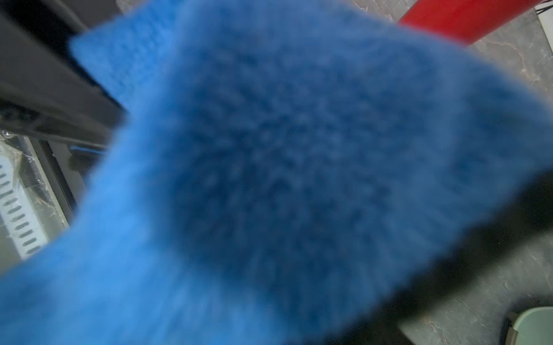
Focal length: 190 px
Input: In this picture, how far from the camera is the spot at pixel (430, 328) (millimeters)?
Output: 298 mm
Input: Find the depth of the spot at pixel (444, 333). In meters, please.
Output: 0.299 m
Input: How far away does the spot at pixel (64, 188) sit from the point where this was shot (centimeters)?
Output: 26.1 cm
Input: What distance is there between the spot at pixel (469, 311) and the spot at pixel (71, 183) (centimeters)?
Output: 61.3 cm
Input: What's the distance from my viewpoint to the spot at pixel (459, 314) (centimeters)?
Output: 30.1 cm
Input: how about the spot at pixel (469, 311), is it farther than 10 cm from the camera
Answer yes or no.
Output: Yes
